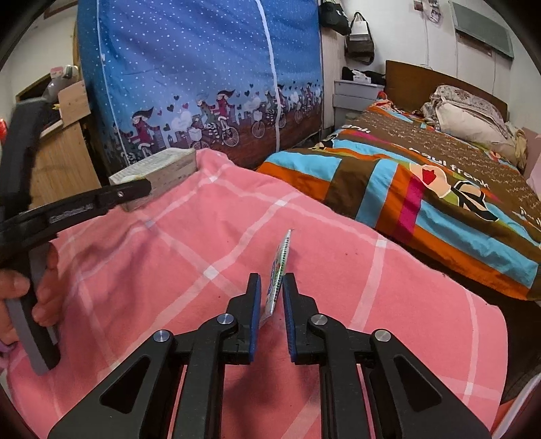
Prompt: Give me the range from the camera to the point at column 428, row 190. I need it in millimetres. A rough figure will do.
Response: about 323 mm

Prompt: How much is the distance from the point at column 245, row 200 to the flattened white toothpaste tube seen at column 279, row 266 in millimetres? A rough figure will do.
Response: about 104 mm

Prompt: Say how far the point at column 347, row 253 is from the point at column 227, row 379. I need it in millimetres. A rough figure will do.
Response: about 120 mm

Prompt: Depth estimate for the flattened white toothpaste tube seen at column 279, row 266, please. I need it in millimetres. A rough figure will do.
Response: about 129 mm

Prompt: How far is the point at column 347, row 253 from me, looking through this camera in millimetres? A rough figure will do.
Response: about 150 mm

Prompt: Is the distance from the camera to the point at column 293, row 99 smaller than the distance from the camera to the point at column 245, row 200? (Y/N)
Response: N

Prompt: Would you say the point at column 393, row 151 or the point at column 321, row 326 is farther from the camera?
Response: the point at column 393, row 151

